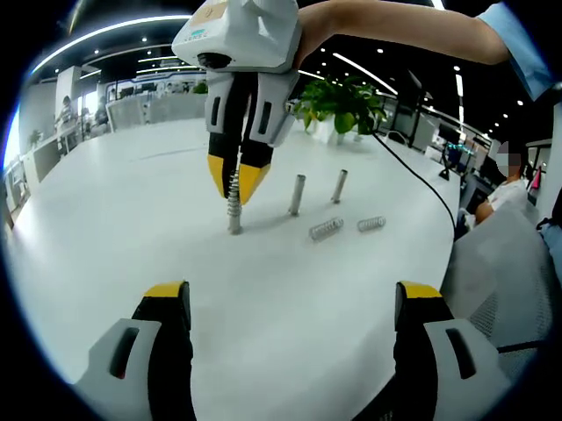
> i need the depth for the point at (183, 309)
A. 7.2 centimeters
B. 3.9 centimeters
A.
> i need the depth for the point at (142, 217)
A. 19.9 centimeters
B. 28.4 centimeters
A.
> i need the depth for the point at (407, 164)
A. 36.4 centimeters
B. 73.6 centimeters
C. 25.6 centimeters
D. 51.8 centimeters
B.
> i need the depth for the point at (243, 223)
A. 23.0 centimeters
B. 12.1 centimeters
A.
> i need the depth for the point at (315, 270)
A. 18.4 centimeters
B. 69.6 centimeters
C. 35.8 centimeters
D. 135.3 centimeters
A.
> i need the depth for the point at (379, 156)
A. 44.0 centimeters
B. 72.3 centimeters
B.
